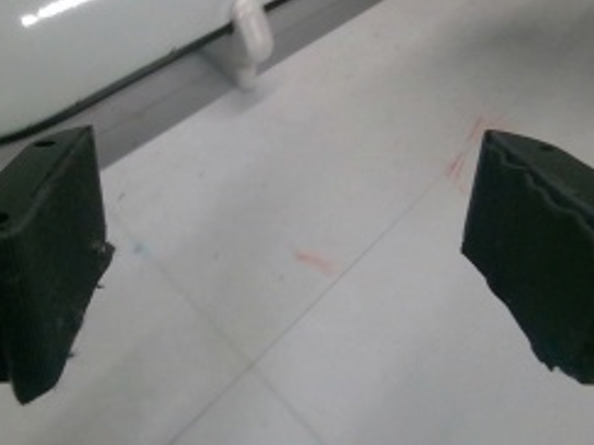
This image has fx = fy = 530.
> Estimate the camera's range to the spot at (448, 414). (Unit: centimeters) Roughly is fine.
17 cm
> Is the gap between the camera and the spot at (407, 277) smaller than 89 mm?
no
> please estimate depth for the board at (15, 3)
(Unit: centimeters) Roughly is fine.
13 cm
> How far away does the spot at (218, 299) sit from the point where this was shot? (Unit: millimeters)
164 mm
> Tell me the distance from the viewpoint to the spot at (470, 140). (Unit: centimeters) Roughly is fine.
23 cm
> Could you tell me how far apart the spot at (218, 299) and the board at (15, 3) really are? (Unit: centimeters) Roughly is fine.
10 cm
